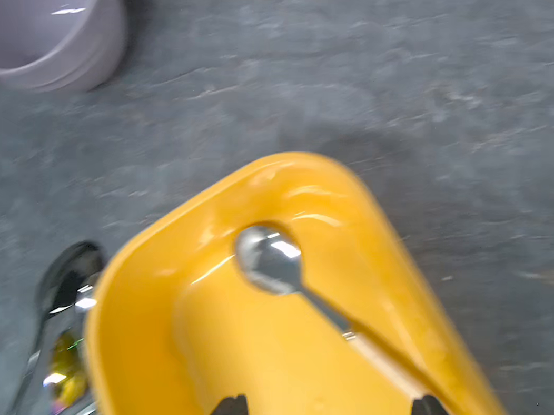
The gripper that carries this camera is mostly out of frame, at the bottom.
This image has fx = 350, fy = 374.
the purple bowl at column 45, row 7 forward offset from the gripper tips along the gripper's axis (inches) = 10.7
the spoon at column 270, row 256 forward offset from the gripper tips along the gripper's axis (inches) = 5.2
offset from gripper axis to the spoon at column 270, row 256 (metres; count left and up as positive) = (0.040, -0.040)
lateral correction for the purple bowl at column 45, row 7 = left
